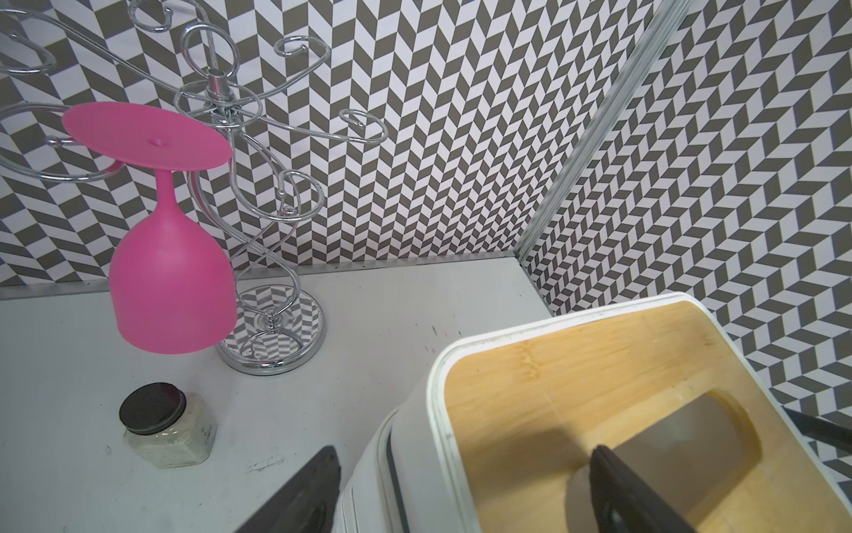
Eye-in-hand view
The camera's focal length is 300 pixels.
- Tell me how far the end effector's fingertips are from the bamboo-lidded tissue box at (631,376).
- 3.9in
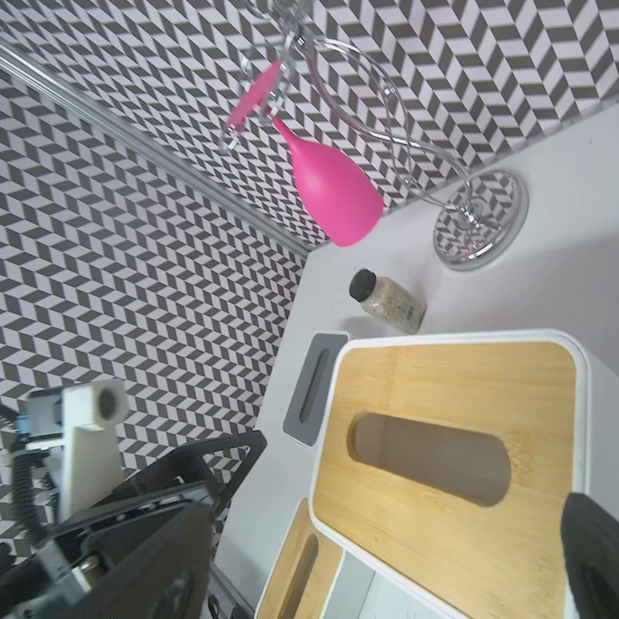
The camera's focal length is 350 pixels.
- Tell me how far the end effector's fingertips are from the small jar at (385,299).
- 15.4in
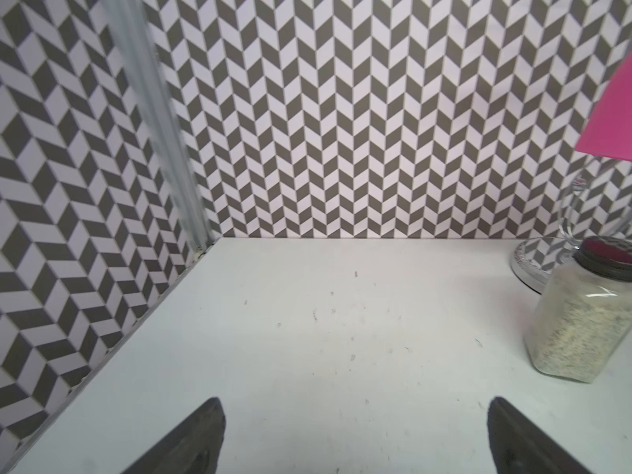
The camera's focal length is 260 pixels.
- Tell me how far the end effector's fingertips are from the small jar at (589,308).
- 8.5in
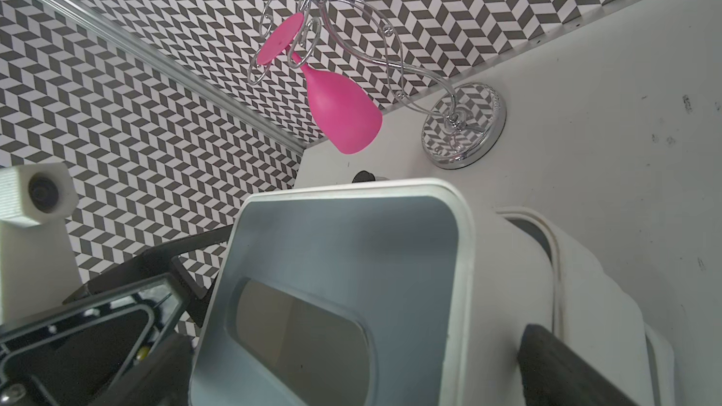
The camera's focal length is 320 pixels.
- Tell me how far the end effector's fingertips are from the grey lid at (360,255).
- 1.2in
